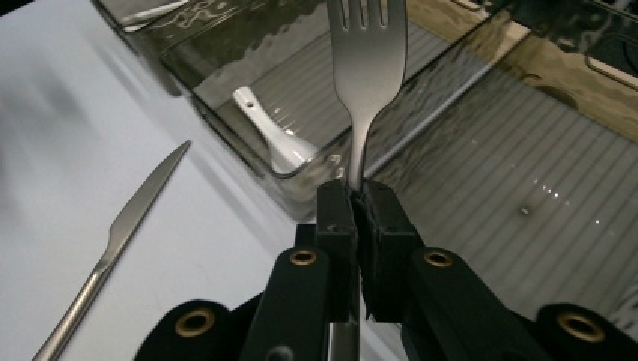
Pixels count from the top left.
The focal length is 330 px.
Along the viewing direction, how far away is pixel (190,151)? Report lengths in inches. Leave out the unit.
11.5

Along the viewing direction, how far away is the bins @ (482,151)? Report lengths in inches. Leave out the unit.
10.4

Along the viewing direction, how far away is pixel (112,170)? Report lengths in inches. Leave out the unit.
11.4

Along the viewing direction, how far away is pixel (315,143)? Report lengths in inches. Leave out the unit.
11.2

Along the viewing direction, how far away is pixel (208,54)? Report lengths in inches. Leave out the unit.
11.4

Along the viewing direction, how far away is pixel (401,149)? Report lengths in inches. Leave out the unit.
7.5

